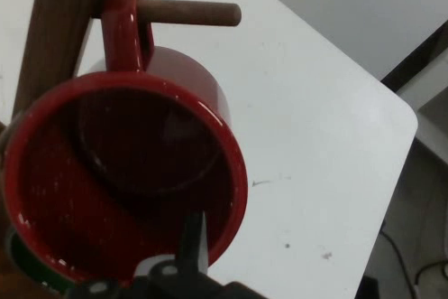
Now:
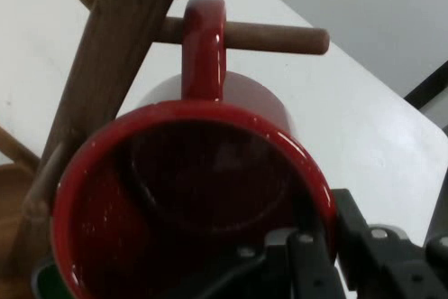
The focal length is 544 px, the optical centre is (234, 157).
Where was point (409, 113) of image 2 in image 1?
[378, 89]
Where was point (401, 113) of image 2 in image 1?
[370, 89]
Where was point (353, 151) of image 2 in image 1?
[322, 126]
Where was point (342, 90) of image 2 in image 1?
[312, 70]
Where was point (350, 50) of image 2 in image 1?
[328, 32]
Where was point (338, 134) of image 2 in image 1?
[307, 111]
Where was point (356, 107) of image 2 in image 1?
[325, 85]
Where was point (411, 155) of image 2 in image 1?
[378, 130]
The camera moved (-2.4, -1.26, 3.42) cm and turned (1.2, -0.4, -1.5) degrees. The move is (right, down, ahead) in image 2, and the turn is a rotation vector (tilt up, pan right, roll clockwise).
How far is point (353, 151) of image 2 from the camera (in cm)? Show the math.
In image 1: (322, 126)
Lens distortion: small
Without the rotation = (322, 126) rotated by (-1.2, 0.4, 1.5) degrees = (326, 140)
Disparity in x = 326 − 353 = -27 px
Pixels from centre = 326 − 234 = 92 px
Depth = (focal length × move right − pixels from centre × move ahead) ÷ disparity = (544 × (-2.4) − 92 × 3.42) ÷ (-27) = (-1305.6 − 314.64) ÷ (-27) = -1620.24 ÷ (-27) = 60.0 cm
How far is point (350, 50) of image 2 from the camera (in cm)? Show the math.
In image 1: (328, 32)
Lens distortion: small
Without the rotation = (328, 32) rotated by (-1.2, 0.4, 1.5) degrees = (335, 46)
Disparity in x = 335 − 350 = -15 px
Pixels from centre = 335 − 234 = 101 px
Depth = (focal length × move right − pixels from centre × move ahead) ÷ disparity = (544 × (-2.4) − 101 × 3.42) ÷ (-15) = (-1305.6 − 345.42) ÷ (-15) = -1651.02 ÷ (-15) = 110.1 cm
